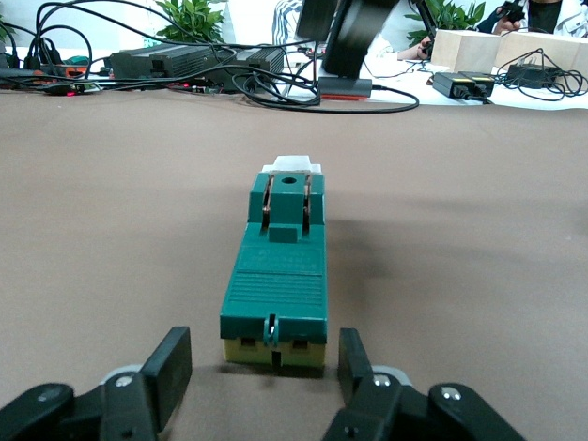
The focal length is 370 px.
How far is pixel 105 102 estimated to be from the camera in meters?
0.56

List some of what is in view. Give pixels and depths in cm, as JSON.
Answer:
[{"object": "switch", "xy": [278, 278], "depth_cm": 16.1}]

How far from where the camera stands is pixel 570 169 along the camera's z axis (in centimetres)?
36.1

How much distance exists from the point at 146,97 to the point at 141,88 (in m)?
0.06

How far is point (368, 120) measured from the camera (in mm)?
499

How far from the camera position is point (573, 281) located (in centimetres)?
20.9

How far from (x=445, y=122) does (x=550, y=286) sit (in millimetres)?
350

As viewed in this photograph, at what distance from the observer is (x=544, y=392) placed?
147 millimetres

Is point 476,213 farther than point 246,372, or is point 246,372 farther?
point 476,213

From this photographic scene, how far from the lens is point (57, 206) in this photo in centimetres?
27.6

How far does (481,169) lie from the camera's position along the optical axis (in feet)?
1.17

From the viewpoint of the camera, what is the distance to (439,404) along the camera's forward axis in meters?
0.10

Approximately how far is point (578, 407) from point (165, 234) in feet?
0.77

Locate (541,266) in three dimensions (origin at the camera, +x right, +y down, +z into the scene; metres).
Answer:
(0.153, 0.028, 0.222)

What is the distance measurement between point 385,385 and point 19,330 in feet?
0.56

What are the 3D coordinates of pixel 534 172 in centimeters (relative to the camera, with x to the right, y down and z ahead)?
(23.6, -4.7, 35.3)

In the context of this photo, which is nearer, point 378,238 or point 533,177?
point 378,238

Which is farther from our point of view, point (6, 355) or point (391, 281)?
point (391, 281)
